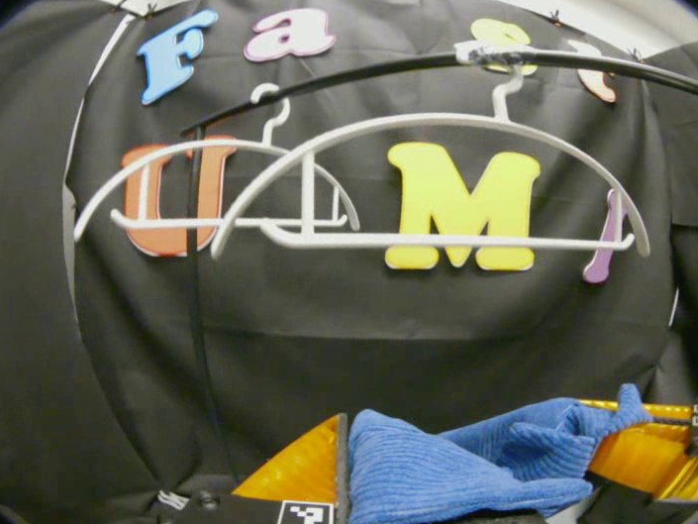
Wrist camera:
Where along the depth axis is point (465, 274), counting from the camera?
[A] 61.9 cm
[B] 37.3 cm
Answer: [A] 61.9 cm
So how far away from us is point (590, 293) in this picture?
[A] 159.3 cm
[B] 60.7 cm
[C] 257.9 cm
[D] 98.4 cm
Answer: [B] 60.7 cm
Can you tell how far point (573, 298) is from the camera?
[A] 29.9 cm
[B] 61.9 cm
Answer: [B] 61.9 cm
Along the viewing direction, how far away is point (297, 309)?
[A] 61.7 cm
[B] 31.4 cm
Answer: [A] 61.7 cm
